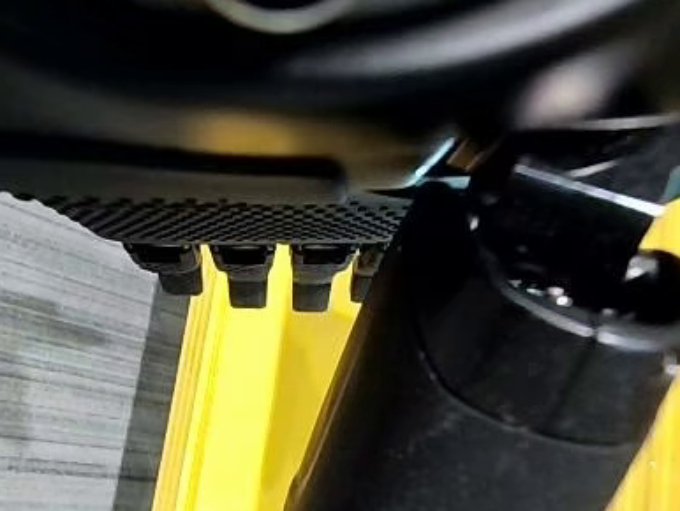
[request] What depth would a depth sensor at the camera report for the surface at (34, 494) in centimetres? Roughly is fine. Number only.
[reply] 54
[request] how far away is the surface at (252, 215) from the surface at (118, 208)
Answer in centimetres. Roughly is fine. Number only.
[reply] 2
[request] Order the surface at (416, 330) and the surface at (252, 215) by distance to the camera: which is closest?
[reply] surface at (416, 330)
[request] Does the surface at (319, 115) fall at a range of less than 2.3cm from the camera? Yes or no?
[reply] no
[request] From this vantage point, how far off is the surface at (118, 208) in centimetres? Roughly is fine. Number only.
[reply] 8
[request] Find the distance between the surface at (508, 390) and the camera. Answer in centimetres. Roughly is fine. Number only.
[reply] 7
